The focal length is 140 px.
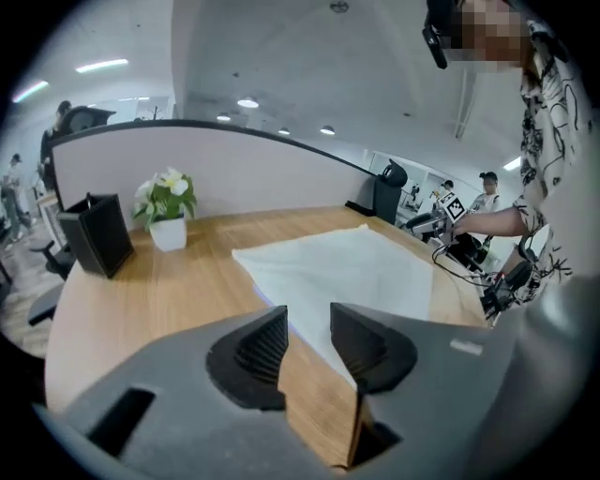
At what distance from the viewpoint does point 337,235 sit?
43.0 centimetres

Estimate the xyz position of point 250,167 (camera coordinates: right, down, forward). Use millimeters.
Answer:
(-155, -199, 366)

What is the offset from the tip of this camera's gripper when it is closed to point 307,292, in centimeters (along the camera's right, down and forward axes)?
(-0.5, 2.9, 9.3)

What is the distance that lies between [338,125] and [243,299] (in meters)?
6.66

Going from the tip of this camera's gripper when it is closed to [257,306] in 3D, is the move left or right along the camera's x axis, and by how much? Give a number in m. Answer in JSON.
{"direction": "left", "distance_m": 0.075}

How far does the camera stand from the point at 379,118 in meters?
3.69

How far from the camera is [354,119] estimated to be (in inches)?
166.91

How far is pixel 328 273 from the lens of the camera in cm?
26.1

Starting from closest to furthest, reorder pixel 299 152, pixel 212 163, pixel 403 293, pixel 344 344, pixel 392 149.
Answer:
pixel 344 344
pixel 403 293
pixel 212 163
pixel 299 152
pixel 392 149

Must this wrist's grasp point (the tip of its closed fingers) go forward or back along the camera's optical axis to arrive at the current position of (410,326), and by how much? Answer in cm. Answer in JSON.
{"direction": "back", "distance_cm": 6.0}

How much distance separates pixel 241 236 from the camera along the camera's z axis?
0.32 meters

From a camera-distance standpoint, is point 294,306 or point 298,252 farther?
point 298,252

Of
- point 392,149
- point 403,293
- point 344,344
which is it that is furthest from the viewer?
point 392,149

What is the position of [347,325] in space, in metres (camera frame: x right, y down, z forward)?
(0.025, 0.053, 0.074)

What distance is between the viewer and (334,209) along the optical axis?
2.350 feet

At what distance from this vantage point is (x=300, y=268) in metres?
0.25

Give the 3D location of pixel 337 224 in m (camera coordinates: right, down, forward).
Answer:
(0.122, -0.047, 0.533)

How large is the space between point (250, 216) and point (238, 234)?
0.379ft

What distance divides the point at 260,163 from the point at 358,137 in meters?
6.07

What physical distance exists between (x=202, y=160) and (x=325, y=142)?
6.89 meters

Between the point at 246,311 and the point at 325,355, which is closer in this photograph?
the point at 325,355

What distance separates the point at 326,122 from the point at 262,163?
21.280ft

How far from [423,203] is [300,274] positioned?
1.89 metres

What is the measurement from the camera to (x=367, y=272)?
0.950 ft

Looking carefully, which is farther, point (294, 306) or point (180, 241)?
point (180, 241)

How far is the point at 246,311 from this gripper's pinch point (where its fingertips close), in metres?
0.12

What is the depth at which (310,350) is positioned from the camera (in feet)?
0.46
